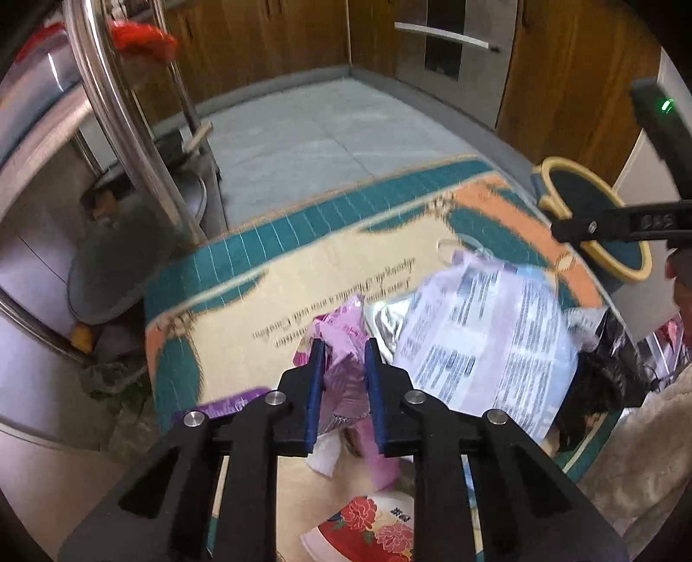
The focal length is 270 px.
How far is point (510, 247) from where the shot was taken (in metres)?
0.259

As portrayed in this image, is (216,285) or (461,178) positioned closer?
(216,285)

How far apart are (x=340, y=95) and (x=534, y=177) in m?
1.149

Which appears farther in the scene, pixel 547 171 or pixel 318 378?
pixel 547 171

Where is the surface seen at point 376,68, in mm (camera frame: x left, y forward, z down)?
(-171, 1016, -1093)

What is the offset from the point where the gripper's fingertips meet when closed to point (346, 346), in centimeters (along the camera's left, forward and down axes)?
(-0.2, -1.6, -0.7)

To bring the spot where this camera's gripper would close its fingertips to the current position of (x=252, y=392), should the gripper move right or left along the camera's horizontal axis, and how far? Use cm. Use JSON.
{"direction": "left", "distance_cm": 6.5}

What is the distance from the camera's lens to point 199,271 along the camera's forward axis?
253 millimetres

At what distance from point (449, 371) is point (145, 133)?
0.305 metres

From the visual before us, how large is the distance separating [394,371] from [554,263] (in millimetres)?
281

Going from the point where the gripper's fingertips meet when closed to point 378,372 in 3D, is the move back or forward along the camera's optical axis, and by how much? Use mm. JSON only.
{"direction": "back", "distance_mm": 38}

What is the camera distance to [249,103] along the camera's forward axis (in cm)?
113.7

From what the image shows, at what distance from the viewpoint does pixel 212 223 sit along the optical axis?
1.542 feet

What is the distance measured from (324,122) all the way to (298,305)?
0.929 meters

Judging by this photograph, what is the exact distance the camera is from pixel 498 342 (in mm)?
148

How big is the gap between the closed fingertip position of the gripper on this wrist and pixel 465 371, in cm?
7.9

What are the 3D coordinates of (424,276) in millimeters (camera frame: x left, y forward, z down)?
(-78, 248, -7)

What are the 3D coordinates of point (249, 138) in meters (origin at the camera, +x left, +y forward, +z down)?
(0.365, 0.887, -0.568)

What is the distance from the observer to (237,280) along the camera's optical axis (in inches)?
9.93

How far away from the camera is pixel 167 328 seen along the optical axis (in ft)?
0.743

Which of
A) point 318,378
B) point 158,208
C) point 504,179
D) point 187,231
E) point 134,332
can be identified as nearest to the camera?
point 318,378

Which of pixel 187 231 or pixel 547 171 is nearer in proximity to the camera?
pixel 187 231

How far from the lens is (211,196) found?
1.735 feet

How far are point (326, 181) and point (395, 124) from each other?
0.451m

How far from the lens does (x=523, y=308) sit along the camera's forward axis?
147 millimetres

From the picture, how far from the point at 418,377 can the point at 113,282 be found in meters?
0.400

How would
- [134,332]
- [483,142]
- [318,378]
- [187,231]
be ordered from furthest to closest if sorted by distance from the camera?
[483,142]
[134,332]
[187,231]
[318,378]
